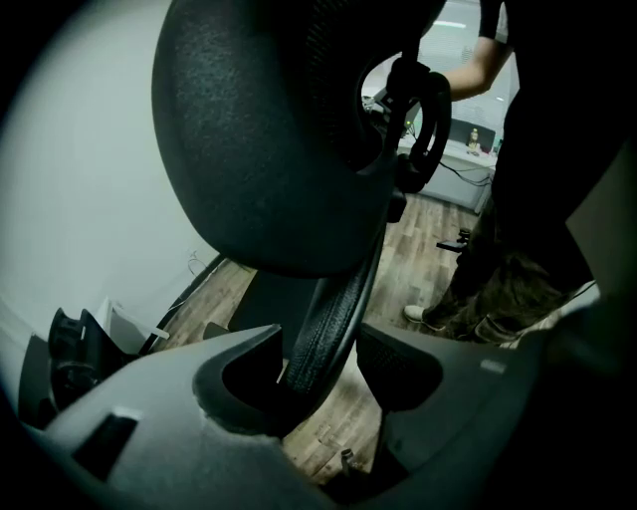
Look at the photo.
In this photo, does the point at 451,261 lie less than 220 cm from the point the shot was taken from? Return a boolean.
true
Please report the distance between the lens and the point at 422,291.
101.4 cm from the camera.
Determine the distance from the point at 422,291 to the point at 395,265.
That's roughly 30.7 cm.
